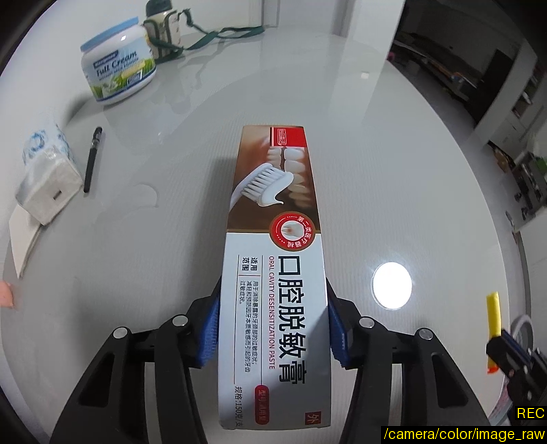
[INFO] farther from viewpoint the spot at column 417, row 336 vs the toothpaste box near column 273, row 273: toothpaste box near column 273, row 273
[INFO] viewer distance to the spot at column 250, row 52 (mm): 345
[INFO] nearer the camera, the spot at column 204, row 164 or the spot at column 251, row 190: spot at column 251, row 190
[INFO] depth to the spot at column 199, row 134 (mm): 213
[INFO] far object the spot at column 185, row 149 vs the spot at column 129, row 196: spot at column 185, row 149
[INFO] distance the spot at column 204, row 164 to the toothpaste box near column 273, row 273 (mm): 144
